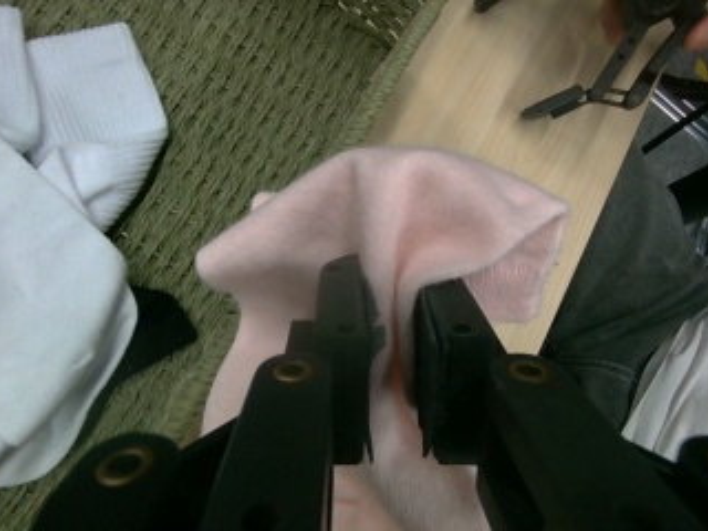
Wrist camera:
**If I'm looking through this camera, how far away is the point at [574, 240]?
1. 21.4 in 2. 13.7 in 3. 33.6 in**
2. 13.7 in

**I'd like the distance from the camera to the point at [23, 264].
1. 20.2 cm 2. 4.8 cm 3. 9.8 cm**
1. 20.2 cm

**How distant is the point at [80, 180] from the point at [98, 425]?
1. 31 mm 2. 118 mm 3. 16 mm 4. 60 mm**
2. 118 mm

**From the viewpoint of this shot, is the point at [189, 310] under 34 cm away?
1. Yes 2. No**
1. Yes

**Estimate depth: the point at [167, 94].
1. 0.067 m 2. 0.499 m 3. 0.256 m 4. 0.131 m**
3. 0.256 m

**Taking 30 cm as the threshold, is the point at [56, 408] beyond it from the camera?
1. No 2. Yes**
1. No

